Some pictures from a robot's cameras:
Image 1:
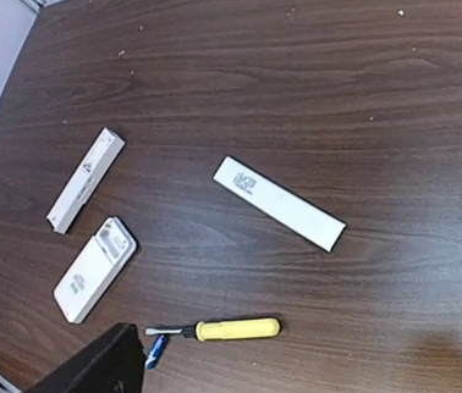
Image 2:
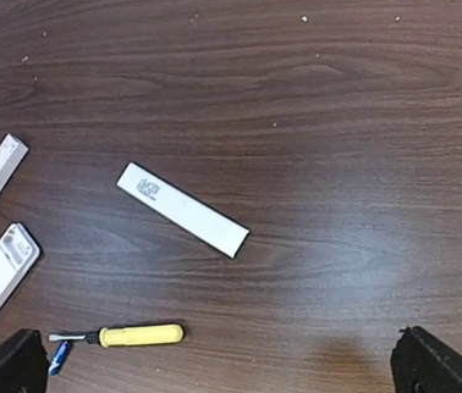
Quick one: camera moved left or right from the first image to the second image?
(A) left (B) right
B
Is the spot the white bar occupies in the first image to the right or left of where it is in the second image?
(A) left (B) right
B
